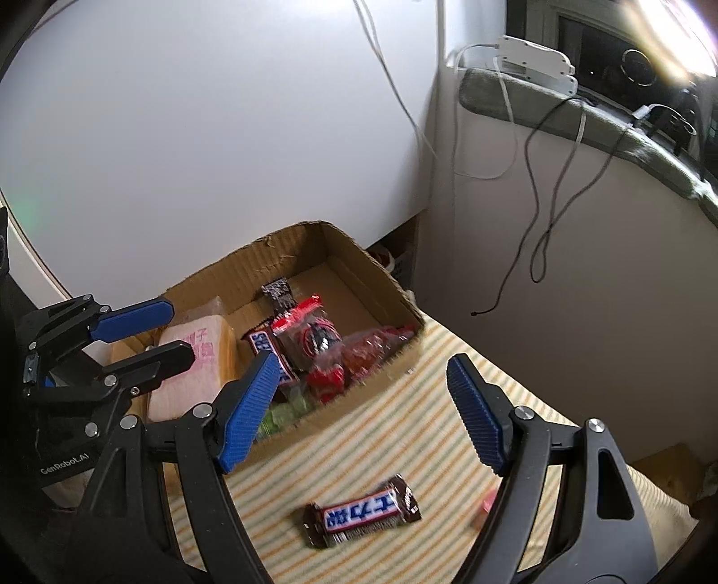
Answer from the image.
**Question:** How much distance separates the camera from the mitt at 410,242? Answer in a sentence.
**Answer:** I can't see the mitt here.

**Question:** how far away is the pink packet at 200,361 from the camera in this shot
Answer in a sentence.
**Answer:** Relative to the camera, the pink packet at 200,361 sits at a depth of 7.3 inches.

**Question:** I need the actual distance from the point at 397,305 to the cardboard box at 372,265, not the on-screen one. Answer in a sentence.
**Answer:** Taking depth into account, the point at 397,305 and the cardboard box at 372,265 are 1.6 inches apart.

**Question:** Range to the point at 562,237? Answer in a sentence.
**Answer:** The photo places the point at 562,237 at a depth of 14.6 inches.

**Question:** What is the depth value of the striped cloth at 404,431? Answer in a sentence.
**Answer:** The distance between the camera and the striped cloth at 404,431 comes out to 7.6 inches.

